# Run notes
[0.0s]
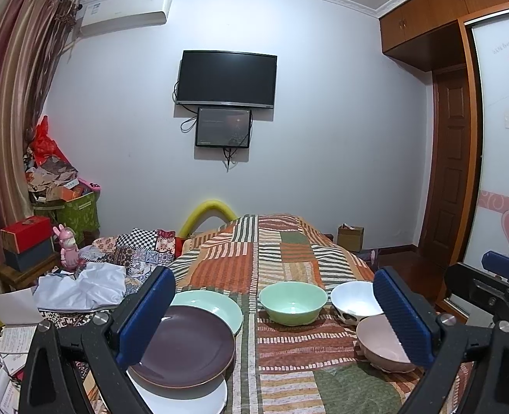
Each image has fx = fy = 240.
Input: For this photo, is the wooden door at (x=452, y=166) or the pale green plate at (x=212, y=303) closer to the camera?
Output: Should be the pale green plate.
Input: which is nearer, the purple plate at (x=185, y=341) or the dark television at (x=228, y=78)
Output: I'd say the purple plate.
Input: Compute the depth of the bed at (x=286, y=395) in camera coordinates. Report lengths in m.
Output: Estimated at 0.26 m.
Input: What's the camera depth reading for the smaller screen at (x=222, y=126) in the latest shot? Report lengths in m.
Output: Its depth is about 1.63 m.
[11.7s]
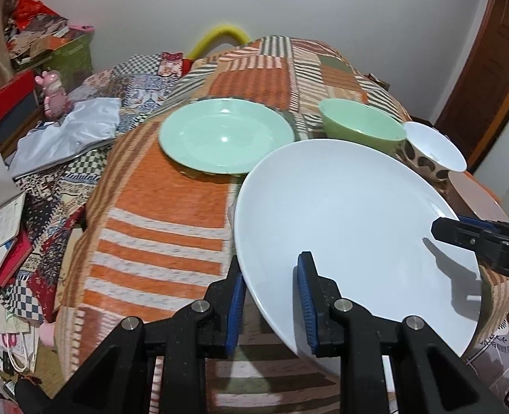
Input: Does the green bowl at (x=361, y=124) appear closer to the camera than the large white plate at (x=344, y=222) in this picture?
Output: No
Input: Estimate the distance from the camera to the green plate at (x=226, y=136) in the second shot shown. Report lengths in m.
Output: That's 0.32 m.
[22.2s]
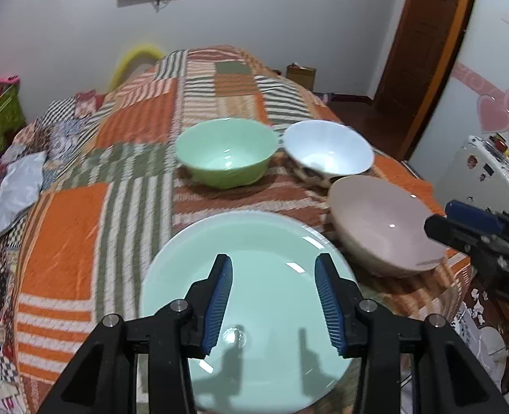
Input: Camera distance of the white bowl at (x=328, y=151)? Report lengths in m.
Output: The white bowl at (x=328, y=151) sits about 0.39 m away.
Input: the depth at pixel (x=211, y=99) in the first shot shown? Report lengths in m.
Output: Roughly 1.58 m.
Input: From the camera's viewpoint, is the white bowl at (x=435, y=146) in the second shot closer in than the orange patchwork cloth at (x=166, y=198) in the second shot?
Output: No
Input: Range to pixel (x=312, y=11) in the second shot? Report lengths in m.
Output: Roughly 1.15 m from the viewpoint.
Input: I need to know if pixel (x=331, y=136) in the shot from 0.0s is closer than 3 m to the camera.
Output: Yes
